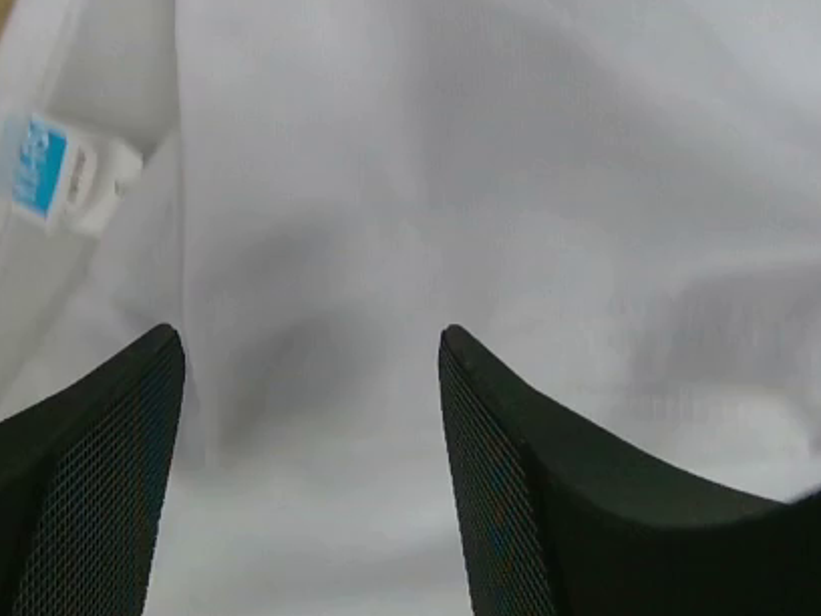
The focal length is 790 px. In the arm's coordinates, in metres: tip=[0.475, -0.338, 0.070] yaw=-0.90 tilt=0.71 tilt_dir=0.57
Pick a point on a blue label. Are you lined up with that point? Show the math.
Blue label: at (41, 154)
Where the gripper would land if lowered straight down: (298, 291)
Offset right in the image ≈ -0.059 m
Offset up in the image ≈ 0.034 m
Image right, in the arm's axes = (cos(yaw), sin(yaw)) = (cos(-0.90), sin(-0.90)) = (0.622, -0.783)
Image up, in the arm's axes = (-sin(yaw), cos(yaw)) = (0.783, 0.622)
Move = offset right · image right + offset up · image up = -0.059 · (0.622, -0.783) + 0.034 · (0.783, 0.622) = (-0.010, 0.067) m
Target = tip + move = (0.475, -0.338) + (-0.010, 0.067) = (0.465, -0.271) m
Length of the move = √((-0.010)² + 0.067²) = 0.068 m
Lined up (within 0.02 m)? 0.068 ≥ 0.02, so no
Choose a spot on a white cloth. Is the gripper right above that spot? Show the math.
White cloth: at (556, 67)
Where the gripper would land if lowered straight down: (298, 291)
Offset right in the image ≈ 0.061 m
Offset up in the image ≈ 0.053 m
Image right, in the arm's axes = (cos(yaw), sin(yaw)) = (cos(-0.90), sin(-0.90)) = (0.622, -0.783)
Image up, in the arm's axes = (-sin(yaw), cos(yaw)) = (0.783, 0.622)
Move = offset right · image right + offset up · image up = 0.061 · (0.622, -0.783) + 0.053 · (0.783, 0.622) = (0.079, -0.015) m
Target = tip + move = (0.475, -0.338) + (0.079, -0.015) = (0.554, -0.353) m
Length of the move = √(0.079² + (-0.015)²) = 0.080 m
Lined up (within 0.02 m)? 0.080 ≥ 0.02, so no
